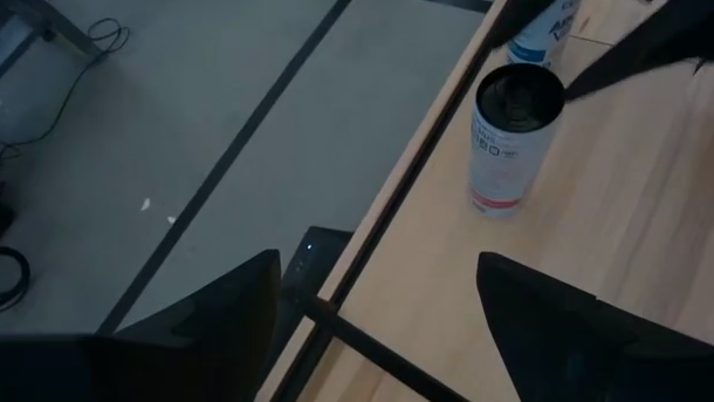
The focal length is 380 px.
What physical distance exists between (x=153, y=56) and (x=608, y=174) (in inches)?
90.41

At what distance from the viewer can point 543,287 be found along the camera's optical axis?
0.270 ft

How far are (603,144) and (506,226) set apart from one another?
5.10 inches

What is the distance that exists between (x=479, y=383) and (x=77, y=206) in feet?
6.60

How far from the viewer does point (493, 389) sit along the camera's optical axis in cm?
31.5

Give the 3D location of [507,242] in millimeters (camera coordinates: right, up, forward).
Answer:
(143, -39, 360)

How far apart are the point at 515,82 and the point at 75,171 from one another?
2.19 m

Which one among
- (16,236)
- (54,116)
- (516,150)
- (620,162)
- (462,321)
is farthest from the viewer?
(54,116)

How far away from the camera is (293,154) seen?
1.58 metres

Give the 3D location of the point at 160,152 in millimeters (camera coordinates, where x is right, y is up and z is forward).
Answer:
(-916, 224, 1760)

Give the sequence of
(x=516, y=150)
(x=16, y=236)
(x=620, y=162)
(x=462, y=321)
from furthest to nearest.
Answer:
(x=16, y=236), (x=620, y=162), (x=462, y=321), (x=516, y=150)

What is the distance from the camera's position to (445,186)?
39.6 centimetres

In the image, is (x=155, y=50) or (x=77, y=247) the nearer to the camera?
(x=77, y=247)

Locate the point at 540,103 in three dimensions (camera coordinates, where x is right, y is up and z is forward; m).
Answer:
(0.116, 0.061, 0.239)

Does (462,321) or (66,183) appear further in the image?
(66,183)

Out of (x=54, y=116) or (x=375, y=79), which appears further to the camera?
(x=54, y=116)

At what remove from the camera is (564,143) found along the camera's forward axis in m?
0.39

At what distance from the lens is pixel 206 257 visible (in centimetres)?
147.7

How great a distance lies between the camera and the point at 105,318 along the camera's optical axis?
147.7 centimetres

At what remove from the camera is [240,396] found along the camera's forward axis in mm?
72

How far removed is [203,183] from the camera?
162.9cm

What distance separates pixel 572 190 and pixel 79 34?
259.6cm

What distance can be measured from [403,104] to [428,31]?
1.322ft
